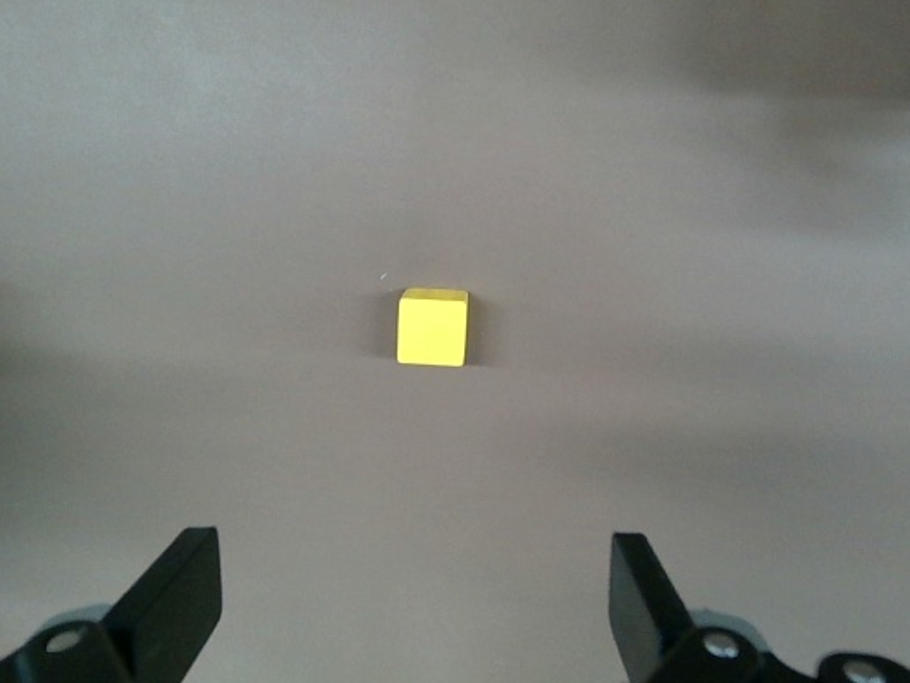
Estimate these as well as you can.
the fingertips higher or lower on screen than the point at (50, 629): higher
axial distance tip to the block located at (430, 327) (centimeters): 32.6
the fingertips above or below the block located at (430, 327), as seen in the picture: below
